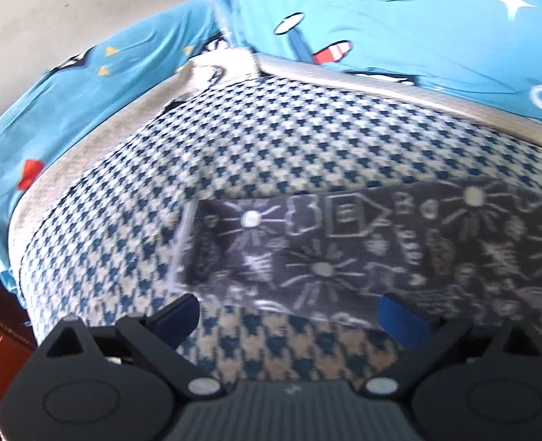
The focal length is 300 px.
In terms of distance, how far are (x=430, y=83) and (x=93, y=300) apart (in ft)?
1.47

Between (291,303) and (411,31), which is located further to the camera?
(411,31)

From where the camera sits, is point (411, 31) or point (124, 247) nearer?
point (124, 247)

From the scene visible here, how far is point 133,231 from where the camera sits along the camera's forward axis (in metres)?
0.28

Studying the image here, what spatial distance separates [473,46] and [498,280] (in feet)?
0.90

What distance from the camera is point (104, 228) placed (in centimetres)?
28.8

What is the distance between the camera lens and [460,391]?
0.159 ft

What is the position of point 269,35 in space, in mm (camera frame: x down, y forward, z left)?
(-323, 457, 8)

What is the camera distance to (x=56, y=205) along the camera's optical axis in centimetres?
34.7

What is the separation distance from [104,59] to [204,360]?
0.46 metres

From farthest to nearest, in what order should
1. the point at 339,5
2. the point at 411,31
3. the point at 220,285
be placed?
the point at 339,5 > the point at 411,31 > the point at 220,285

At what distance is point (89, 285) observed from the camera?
24.6 centimetres

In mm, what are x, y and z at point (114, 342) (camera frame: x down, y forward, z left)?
(39, 83, 52)

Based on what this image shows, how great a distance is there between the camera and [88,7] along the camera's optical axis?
57.8 cm

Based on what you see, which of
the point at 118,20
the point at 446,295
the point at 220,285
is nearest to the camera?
the point at 446,295

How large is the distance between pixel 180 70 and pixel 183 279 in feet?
1.39

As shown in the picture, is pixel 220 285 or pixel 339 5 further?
pixel 339 5

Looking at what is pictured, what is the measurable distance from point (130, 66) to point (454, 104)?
1.549 feet

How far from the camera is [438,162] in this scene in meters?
0.24

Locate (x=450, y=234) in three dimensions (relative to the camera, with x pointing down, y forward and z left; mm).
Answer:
(9, 188, -128)

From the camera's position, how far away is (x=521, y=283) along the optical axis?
0.487 ft

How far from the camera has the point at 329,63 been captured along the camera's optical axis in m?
0.40

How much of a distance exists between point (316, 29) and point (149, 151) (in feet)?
1.01
